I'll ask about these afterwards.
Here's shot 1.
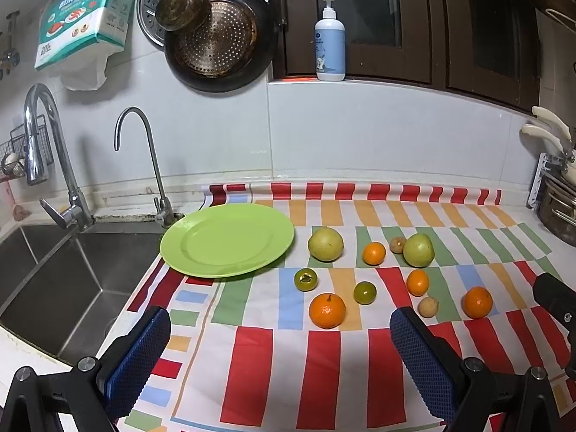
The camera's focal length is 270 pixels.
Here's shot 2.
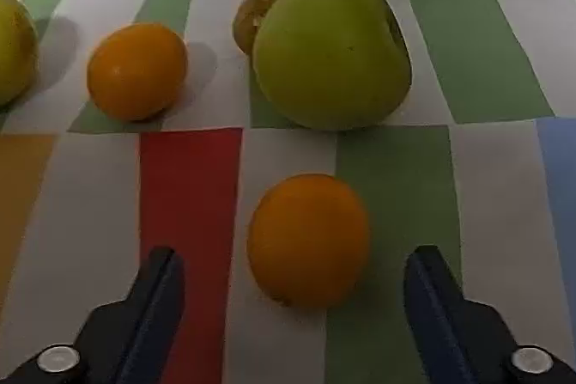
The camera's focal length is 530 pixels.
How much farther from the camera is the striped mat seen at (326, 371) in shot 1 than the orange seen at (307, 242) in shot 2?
11.3 cm
